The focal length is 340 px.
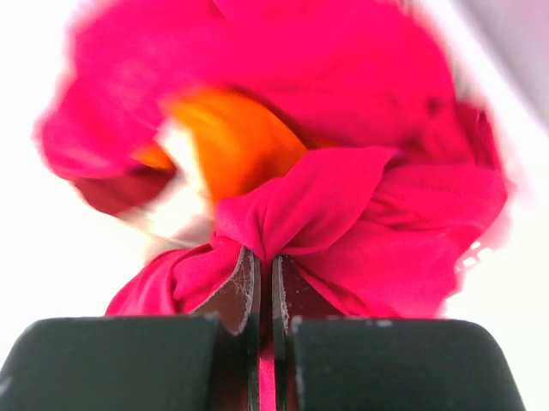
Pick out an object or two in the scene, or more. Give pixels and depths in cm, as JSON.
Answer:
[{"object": "orange t-shirt", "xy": [232, 137], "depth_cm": 19.4}, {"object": "magenta t-shirt", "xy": [309, 205], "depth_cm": 14.0}]

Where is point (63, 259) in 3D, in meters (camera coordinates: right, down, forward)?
(-0.259, 0.065, 0.410)

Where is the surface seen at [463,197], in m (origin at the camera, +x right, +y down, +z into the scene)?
(0.104, -0.005, 0.181)

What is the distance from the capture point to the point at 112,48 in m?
0.208

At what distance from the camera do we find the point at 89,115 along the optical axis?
0.727ft

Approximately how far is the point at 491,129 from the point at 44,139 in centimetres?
29.5

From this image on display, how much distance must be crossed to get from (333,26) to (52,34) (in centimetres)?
25.5

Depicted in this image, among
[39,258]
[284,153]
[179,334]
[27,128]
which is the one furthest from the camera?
[39,258]

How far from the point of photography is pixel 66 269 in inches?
16.06

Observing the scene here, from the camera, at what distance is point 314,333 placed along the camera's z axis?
1.29 inches

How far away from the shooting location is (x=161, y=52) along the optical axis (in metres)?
0.204

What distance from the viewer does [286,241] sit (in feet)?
0.436

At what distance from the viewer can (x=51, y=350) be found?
32 mm

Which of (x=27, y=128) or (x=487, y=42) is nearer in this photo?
(x=487, y=42)

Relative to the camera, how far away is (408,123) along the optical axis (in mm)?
214

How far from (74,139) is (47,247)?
26.6 cm

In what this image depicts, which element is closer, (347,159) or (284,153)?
(347,159)

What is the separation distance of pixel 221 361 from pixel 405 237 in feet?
0.476
